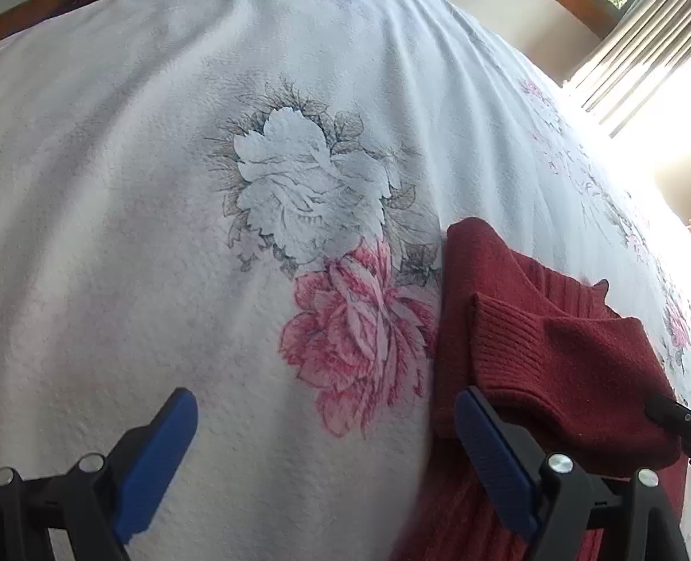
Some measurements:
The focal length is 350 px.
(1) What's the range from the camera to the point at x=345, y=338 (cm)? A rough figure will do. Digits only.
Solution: 19
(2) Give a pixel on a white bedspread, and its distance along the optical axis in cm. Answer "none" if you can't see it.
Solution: x=95, y=221, 15 cm
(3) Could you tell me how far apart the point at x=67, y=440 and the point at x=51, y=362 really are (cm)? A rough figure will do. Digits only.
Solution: 4
